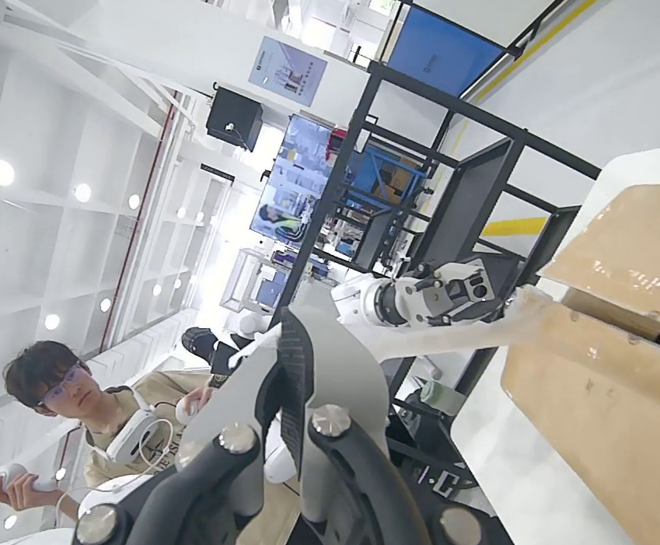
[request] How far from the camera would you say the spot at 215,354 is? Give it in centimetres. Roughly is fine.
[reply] roughly 166 centimetres
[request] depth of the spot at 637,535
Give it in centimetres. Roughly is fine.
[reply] roughly 22 centimetres
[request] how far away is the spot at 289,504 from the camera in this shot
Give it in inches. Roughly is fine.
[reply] roughly 32 inches
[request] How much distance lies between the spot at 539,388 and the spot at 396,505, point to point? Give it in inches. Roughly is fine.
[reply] roughly 14 inches
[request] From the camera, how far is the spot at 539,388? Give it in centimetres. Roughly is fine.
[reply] roughly 36 centimetres
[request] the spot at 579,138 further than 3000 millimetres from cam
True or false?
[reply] false
